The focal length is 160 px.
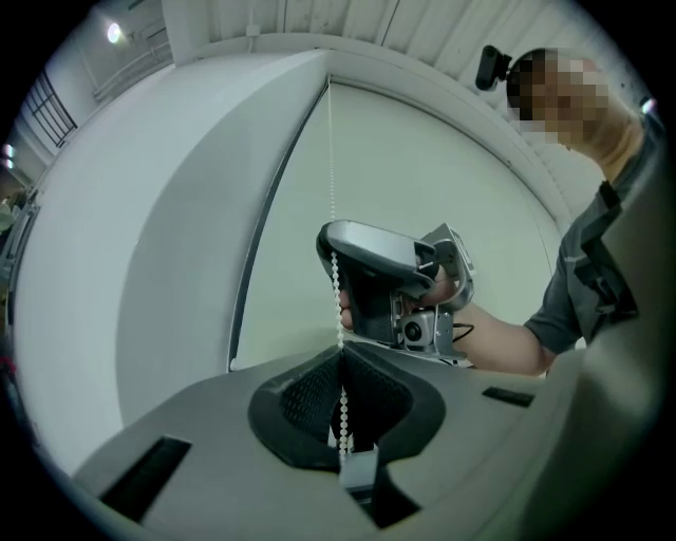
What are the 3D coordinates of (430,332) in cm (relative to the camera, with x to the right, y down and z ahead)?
(8.8, 6.1, 13.3)

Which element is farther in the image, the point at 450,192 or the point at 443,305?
the point at 450,192

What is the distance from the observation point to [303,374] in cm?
6.5

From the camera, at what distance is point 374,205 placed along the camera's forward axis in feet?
1.220

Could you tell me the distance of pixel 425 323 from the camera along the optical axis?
0.136m

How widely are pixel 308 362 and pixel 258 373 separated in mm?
26

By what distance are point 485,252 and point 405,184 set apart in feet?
1.155

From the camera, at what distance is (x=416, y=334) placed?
14.1 cm

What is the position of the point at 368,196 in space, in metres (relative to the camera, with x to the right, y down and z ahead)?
(0.076, -0.184, 0.377)

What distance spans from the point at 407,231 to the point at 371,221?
96mm

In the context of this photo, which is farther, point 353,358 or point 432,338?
point 432,338

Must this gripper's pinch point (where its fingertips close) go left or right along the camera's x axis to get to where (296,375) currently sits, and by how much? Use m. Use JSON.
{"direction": "left", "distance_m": 0.027}

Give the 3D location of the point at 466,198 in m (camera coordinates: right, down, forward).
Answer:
(0.488, -0.269, 0.477)

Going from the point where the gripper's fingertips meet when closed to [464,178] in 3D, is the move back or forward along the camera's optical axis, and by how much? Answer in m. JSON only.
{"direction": "forward", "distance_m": 0.413}

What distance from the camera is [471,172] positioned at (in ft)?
1.849

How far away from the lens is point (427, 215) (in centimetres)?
39.9

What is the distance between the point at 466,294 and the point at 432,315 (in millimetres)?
45

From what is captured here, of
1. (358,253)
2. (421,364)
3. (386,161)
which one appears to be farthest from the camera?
(386,161)

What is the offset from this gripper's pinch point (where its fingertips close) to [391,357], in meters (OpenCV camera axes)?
(0.021, -0.005, -0.033)

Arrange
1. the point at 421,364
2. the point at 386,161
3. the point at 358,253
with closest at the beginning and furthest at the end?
the point at 421,364
the point at 358,253
the point at 386,161

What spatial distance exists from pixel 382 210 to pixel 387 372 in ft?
1.222

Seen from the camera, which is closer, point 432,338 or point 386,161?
point 432,338

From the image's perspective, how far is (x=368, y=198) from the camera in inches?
14.78

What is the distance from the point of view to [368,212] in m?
0.362

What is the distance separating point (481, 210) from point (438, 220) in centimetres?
29.8

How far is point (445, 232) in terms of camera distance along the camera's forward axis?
166 mm

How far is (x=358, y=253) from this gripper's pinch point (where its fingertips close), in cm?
6.7
